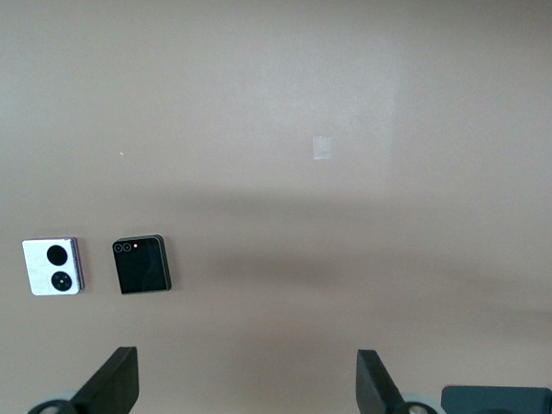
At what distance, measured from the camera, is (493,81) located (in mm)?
479

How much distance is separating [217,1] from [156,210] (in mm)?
290

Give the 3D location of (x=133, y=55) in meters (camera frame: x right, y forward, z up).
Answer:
(-0.189, 0.493, 0.201)

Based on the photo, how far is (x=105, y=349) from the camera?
569mm

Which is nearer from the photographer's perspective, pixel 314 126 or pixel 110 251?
pixel 314 126

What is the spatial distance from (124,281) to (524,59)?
0.615 m

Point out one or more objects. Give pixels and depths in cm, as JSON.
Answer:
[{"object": "small square black folded phone", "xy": [141, 265], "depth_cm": 53.2}, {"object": "lilac-white phone", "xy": [53, 267], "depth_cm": 53.5}]

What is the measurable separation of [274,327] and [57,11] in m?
0.525

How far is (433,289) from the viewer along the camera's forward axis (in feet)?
1.736

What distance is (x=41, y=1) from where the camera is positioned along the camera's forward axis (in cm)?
48.6

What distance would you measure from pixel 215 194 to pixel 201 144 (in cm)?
7.1

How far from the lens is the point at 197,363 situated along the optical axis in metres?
0.566

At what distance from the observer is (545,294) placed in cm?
52.4

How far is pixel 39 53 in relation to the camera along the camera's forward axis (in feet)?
1.631

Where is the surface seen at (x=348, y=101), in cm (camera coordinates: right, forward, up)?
(9.5, 49.1, 13.8)

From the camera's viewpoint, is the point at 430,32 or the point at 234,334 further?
the point at 234,334

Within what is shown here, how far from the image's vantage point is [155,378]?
57.3 centimetres
